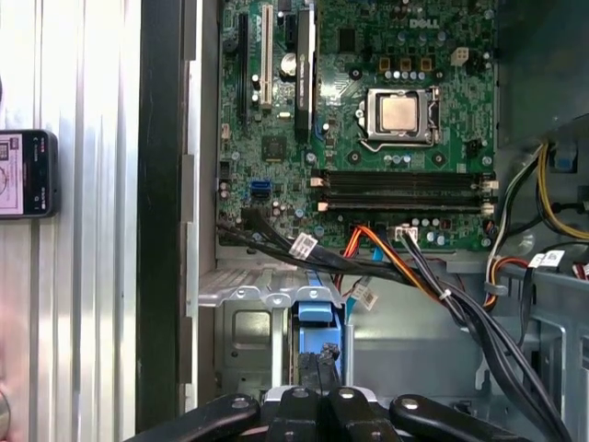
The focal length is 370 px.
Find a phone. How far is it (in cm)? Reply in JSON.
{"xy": [29, 192], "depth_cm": 32.3}
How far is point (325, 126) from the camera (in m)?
0.310
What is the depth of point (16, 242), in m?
0.337
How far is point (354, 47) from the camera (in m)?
0.321
